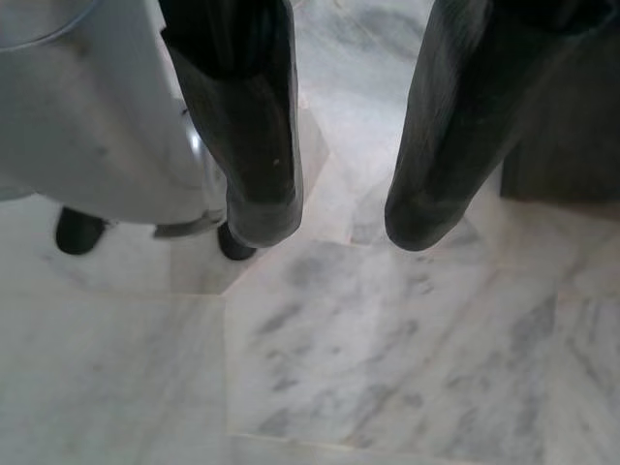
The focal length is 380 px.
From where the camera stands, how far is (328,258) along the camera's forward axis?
0.61m

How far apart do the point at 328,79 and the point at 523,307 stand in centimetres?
50.2

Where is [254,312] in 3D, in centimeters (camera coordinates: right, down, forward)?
(-9.2, 12.0, 60.0)

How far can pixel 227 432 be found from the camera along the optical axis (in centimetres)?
58.4

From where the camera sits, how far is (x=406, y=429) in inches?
23.82

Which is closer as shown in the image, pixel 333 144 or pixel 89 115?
pixel 89 115

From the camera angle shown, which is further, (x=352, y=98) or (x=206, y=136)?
(x=352, y=98)

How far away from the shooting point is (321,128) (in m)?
0.63

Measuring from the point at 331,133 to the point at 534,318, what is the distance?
0.46 metres

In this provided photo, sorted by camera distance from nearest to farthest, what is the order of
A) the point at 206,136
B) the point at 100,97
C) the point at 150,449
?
the point at 206,136 < the point at 100,97 < the point at 150,449

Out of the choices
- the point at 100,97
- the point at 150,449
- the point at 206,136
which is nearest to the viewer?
the point at 206,136

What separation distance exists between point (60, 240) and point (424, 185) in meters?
0.64

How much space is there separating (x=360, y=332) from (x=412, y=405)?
143 mm

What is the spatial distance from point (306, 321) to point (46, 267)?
0.41 metres

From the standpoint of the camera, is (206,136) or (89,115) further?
(89,115)

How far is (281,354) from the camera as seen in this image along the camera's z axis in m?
0.60

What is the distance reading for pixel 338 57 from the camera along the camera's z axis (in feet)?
2.11

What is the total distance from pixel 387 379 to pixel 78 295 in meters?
0.50

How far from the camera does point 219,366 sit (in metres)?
0.59

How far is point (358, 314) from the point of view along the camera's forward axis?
61.2cm

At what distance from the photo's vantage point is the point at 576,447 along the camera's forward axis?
0.63m

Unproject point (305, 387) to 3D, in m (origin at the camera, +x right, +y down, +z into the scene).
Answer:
(-0.012, 0.238, 0.597)

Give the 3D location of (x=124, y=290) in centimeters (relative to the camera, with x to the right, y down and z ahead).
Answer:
(-29.2, 8.4, 58.9)
